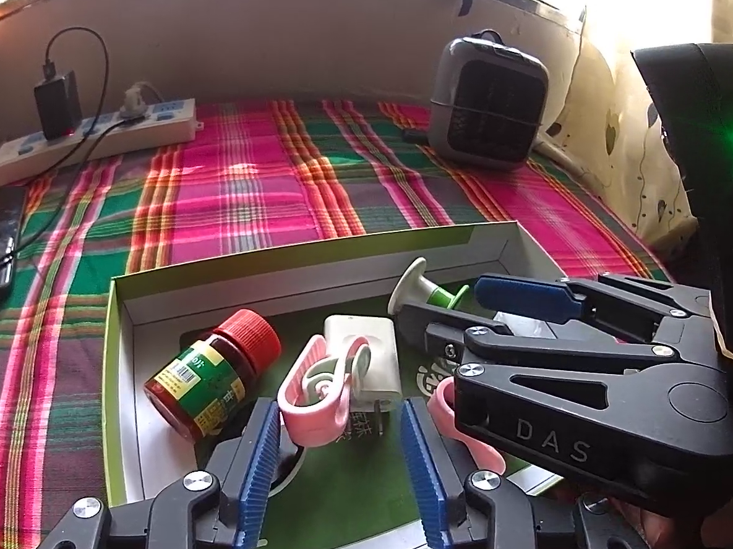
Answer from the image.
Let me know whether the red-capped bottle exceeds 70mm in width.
no
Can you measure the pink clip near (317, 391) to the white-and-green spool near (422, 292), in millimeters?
Best guess: 82mm.
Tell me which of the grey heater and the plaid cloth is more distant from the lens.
the grey heater
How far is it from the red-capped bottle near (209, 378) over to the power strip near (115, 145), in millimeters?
roughly 307mm
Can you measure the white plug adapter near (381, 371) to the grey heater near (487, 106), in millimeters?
About 295mm, straight-line.
